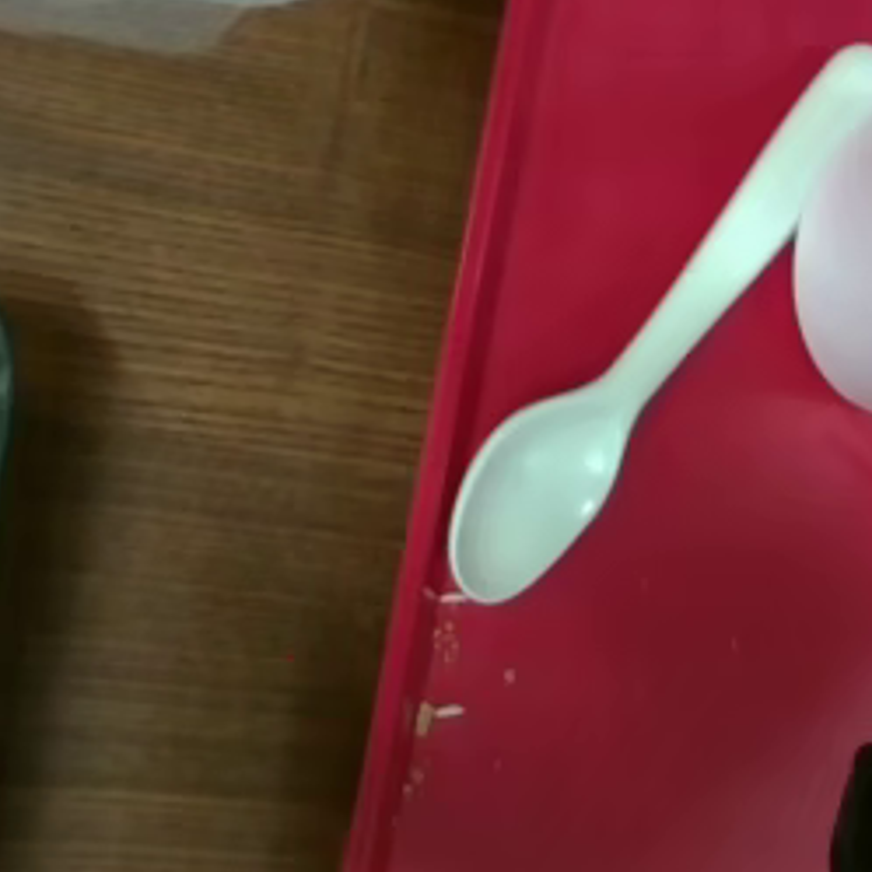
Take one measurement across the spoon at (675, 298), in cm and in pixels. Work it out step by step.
Physical size ≈ 15.7 cm
Endpoints: (460, 585), (864, 47)
Size in pixels = √((864 - 460)² + (585 - 47)²) = 673 px
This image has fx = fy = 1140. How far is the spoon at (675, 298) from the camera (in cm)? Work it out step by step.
Depth = focal length × physical size / size in pixels = 1140 × 15.7 / 673 = 26.6 cm
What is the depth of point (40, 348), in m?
0.246
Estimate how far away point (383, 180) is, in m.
0.257
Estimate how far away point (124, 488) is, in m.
0.253
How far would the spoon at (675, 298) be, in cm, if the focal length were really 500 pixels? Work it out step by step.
Depth = focal length × physical size / size in pixels = 500 × 15.7 / 673 = 11.7 cm
